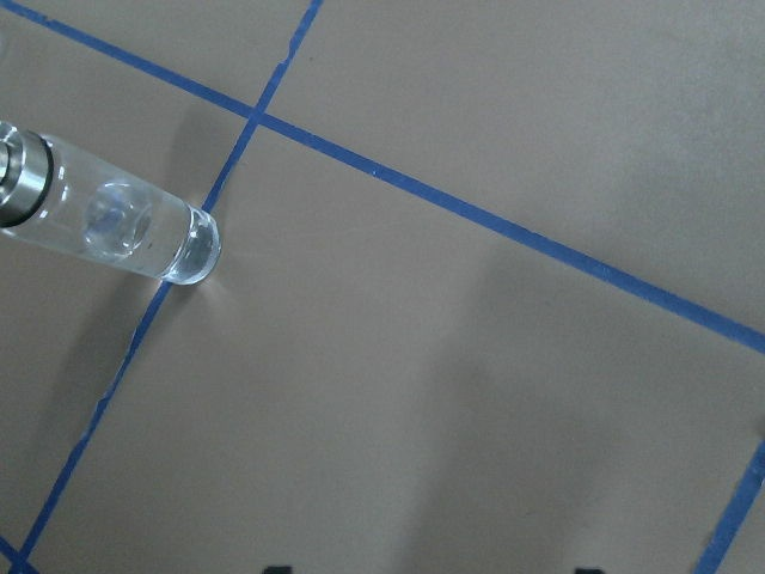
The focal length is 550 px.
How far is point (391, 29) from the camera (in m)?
0.409
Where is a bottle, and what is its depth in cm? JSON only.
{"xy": [67, 202], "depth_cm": 29.6}
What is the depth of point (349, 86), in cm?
41.2
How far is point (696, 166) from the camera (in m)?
0.334
